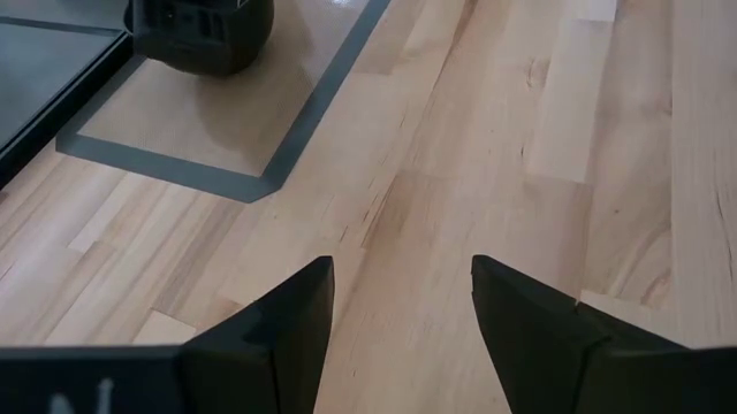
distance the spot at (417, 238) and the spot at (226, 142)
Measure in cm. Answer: From the spot at (417, 238) to the spot at (226, 142) it is 21.0 centimeters.
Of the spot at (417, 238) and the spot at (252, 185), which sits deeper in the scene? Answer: Ranking the spot at (417, 238) and the spot at (252, 185) by depth, the farther comes out as the spot at (252, 185).
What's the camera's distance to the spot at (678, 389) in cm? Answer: The spot at (678, 389) has a depth from the camera of 4.3 centimeters.
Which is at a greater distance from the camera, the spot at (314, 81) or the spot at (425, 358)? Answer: Of the spot at (314, 81) and the spot at (425, 358), the one with the larger depth is the spot at (314, 81).
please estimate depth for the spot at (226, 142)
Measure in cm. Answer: Measured from the camera, the spot at (226, 142) is 35.5 centimeters away.
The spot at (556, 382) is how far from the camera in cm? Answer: As far as I can tell, the spot at (556, 382) is 6.7 centimeters from the camera.
